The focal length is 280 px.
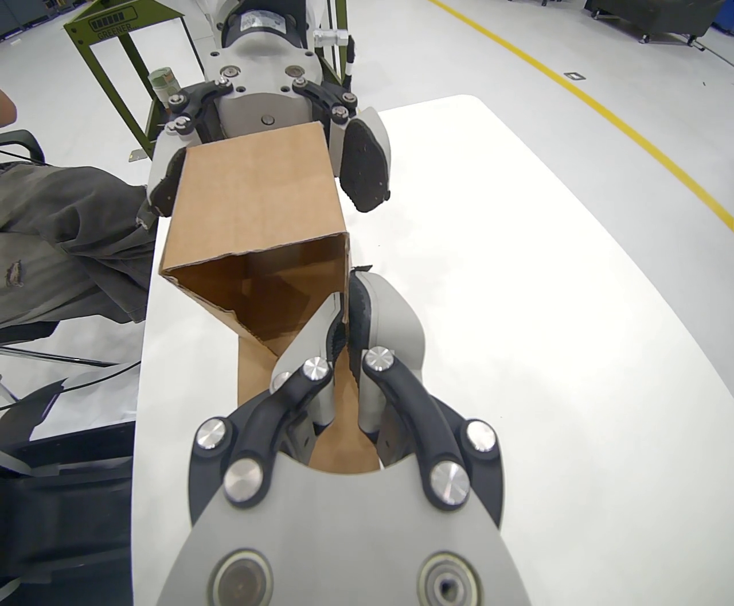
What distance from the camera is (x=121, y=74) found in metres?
2.120

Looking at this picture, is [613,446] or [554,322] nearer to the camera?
[613,446]

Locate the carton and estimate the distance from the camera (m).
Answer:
(258,218), 0.115 m

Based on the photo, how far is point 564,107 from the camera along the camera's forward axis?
149.2 centimetres

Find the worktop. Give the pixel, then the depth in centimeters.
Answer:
(487, 257), 33.2 centimeters

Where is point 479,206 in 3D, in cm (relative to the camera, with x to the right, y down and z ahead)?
(17.5, -12.1, 37.0)

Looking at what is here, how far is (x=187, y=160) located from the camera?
0.450ft

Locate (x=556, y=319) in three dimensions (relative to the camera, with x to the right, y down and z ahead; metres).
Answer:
(0.224, 0.028, 0.286)

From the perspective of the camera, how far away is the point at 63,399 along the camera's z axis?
54.0 cm

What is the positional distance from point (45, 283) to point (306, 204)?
0.650 meters

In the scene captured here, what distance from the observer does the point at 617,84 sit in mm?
1607

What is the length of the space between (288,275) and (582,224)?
1.262 ft

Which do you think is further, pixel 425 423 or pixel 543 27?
pixel 543 27

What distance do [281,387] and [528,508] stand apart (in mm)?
264

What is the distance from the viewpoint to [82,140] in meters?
1.723

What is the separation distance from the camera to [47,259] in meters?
0.457

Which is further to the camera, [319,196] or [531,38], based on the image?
[531,38]

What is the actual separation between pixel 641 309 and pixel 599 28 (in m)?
3.627

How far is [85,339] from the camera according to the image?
3.207ft
